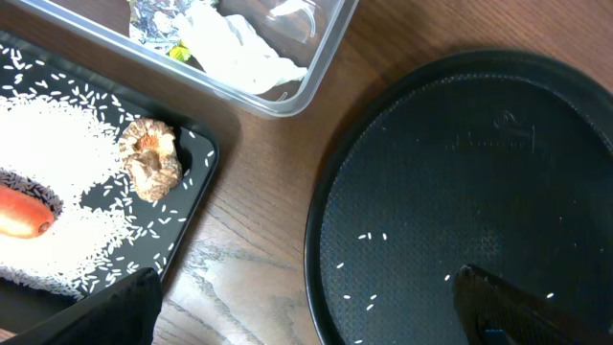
In this picture, how far from the camera is the spot at (226, 72) in inches?
9.7 inches

camera to the spot at (557, 77) distance pls
(Unit: inches)
11.6 inches

So how far away from us is the spot at (69, 300) in this picture in inches?
9.8 inches

How far does the camera sit from the spot at (171, 20) in inches?
9.4 inches

What's the camera's distance to the spot at (188, 264) in inches?
10.4 inches

Please tell me the depth of the spot at (119, 88) as seen from the camera. (Unit: inches)
10.0 inches

What's the z-distance of the spot at (16, 73) from the camera in inches?
9.7 inches

